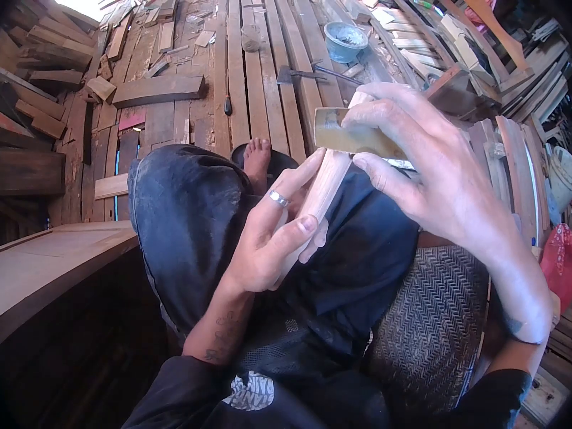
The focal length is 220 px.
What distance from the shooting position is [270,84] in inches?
37.27

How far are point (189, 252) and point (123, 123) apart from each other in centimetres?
121.3

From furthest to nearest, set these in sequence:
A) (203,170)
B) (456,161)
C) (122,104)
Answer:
(122,104), (203,170), (456,161)

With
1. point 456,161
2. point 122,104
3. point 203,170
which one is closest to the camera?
point 456,161

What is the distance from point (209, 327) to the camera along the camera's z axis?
0.865ft

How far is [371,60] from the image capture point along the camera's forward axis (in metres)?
1.117

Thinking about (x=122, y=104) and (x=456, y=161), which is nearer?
(x=456, y=161)

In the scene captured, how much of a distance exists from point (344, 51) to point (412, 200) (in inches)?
58.20

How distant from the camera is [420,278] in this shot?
1.074 feet

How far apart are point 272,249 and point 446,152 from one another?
15.2 centimetres

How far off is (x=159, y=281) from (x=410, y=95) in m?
0.372

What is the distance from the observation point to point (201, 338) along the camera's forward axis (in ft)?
0.898

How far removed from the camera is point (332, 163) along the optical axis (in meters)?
0.190

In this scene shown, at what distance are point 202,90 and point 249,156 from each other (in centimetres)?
59.8

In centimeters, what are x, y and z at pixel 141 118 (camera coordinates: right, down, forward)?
(-82.1, -54.4, 96.0)

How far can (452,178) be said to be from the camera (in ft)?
0.363

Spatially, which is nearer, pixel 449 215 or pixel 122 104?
pixel 449 215

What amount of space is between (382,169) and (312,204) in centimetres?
7.5

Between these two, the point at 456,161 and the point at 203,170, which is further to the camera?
the point at 203,170

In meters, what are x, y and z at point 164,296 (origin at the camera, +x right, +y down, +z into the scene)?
(-0.189, 0.130, 0.290)

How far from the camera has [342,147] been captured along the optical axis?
0.575 feet

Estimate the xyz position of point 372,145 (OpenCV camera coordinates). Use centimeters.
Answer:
(7.6, -6.1, 17.7)

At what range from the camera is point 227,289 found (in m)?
0.234
